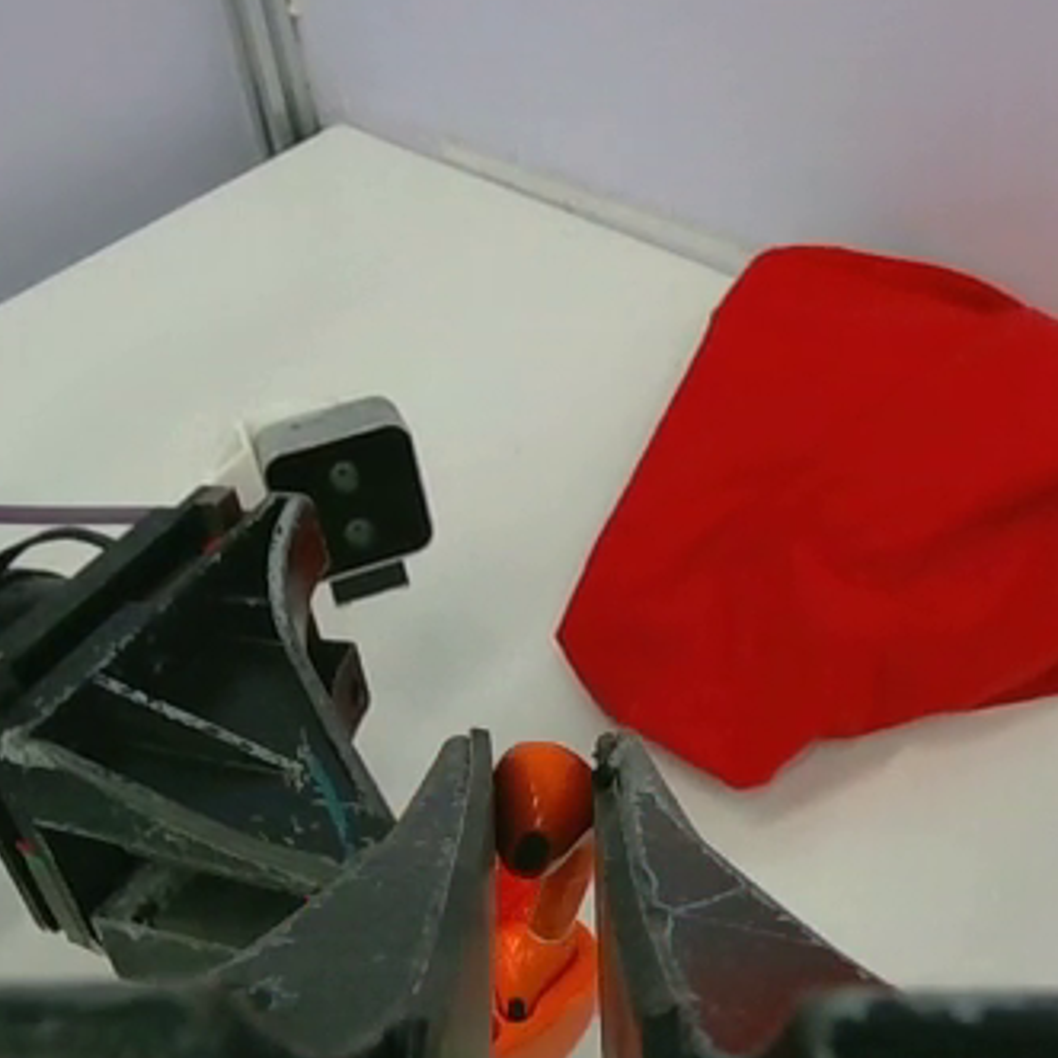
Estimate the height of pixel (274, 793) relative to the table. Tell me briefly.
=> Pixel (274, 793) is 179 millimetres above the table.
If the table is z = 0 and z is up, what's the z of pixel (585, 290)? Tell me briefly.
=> Relative to the table, the height of pixel (585, 290) is 0 millimetres.
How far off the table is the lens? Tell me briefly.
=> The lens's height over the table is 371 millimetres.
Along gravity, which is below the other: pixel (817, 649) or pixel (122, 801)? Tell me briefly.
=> The one that's lower is pixel (817, 649).
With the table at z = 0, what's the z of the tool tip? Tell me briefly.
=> The tool tip's height over the table is 250 millimetres.
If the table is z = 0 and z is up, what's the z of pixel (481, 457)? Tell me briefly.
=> Measured up from the table, pixel (481, 457) is at 0 millimetres.
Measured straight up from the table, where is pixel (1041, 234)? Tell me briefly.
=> Measured up from the table, pixel (1041, 234) is at 72 millimetres.
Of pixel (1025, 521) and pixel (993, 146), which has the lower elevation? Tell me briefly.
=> The one that's lower is pixel (1025, 521).
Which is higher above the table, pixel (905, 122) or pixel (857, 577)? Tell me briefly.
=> The one that's higher is pixel (905, 122).
